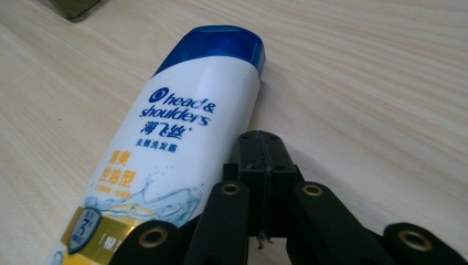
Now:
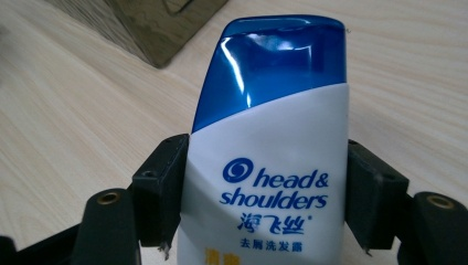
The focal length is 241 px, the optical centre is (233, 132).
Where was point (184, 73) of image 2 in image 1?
[101, 27]
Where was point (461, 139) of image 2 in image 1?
[391, 94]
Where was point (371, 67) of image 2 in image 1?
[304, 22]
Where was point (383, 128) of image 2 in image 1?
[310, 83]
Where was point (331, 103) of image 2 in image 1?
moved
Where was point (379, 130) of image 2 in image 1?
[304, 85]
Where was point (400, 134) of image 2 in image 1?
[327, 88]
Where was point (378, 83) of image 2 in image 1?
[309, 37]
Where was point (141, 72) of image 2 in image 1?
[52, 25]
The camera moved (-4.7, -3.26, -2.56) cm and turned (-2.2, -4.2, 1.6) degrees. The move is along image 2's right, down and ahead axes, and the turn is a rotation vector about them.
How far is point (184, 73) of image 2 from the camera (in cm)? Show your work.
Same point in image 1: (101, 27)
Lens distortion: small
Corrected for the turn = (101, 27) rotated by (2.2, 4.2, -1.6) degrees = (118, 23)
Parallax in x = 118 - 184 = -66 px
Pixels from centre = 118 - 233 = -115 px
Depth = (focal length * move right - pixels from centre * move ahead) / parallax = (241 * (-4.7) - (-115) * (-2.56)) / (-66) = (-1132.7 - 294.4) / (-66) = -1427.1 / (-66) = 21.6 cm
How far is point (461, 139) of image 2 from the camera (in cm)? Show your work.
Same point in image 1: (391, 94)
Lens distortion: small
Corrected for the turn = (391, 94) rotated by (2.2, 4.2, -1.6) degrees = (418, 77)
Parallax in y = 77 - 139 = -62 px
Pixels from centre = 77 - 132 = -55 px
Depth = (focal length * move down - pixels from centre * move ahead) / parallax = (241 * (-3.26) - (-55) * (-2.56)) / (-62) = (-785.66 - 140.8) / (-62) = -926.46 / (-62) = 14.9 cm
